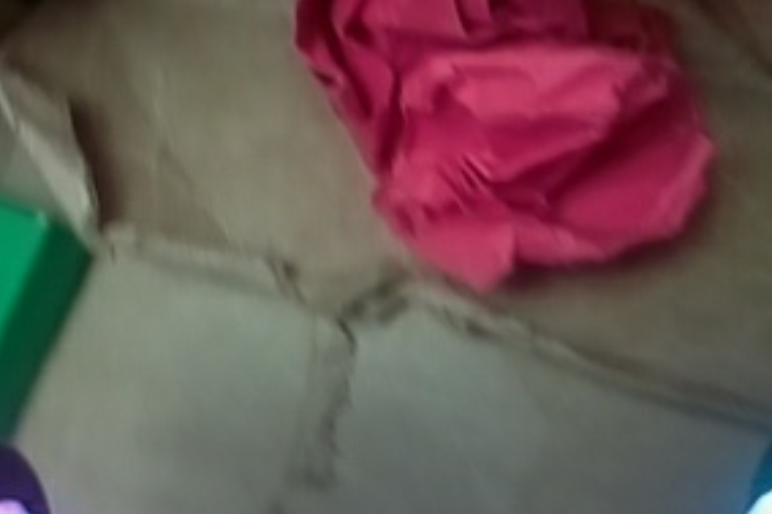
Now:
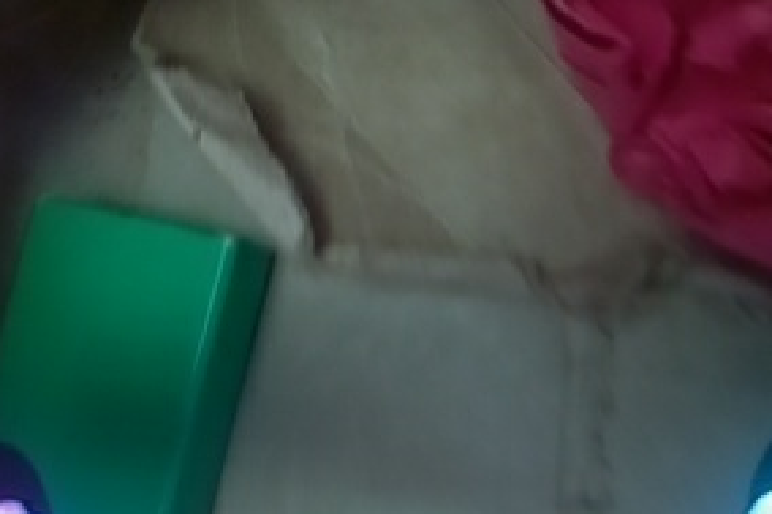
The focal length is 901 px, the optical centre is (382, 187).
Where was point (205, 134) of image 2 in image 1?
[23, 124]
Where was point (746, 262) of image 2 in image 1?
[465, 285]
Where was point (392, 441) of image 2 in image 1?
[163, 409]
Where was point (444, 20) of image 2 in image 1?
[261, 68]
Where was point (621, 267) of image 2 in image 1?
[365, 281]
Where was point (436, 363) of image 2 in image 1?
[209, 347]
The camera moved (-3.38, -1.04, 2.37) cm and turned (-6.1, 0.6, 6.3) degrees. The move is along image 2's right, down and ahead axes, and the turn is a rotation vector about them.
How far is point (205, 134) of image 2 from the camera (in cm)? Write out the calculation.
In image 1: (23, 124)
Lens distortion: small
Without the rotation = (23, 124) rotated by (6.1, -0.6, -6.3) degrees = (-2, 67)
Parallax in x = -2 - 205 = -207 px
Pixels from centre = -2 - 382 = -384 px
Depth = (focal length * move right - pixels from centre * move ahead) / parallax = (901 * (-3.38) - (-384) * 2.37) / (-207) = (-3045.38 - (-910.08)) / (-207) = -2135.3 / (-207) = 10.3 cm
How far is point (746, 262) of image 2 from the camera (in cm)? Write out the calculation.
In image 1: (465, 285)
Lens distortion: small
Without the rotation = (465, 285) rotated by (6.1, -0.6, -6.3) degrees = (460, 180)
Parallax in x = 460 - 746 = -286 px
Pixels from centre = 460 - 382 = 78 px
Depth = (focal length * move right - pixels from centre * move ahead) / parallax = (901 * (-3.38) - 78 * 2.37) / (-286) = (-3045.38 - 184.86) / (-286) = -3230.24 / (-286) = 11.3 cm
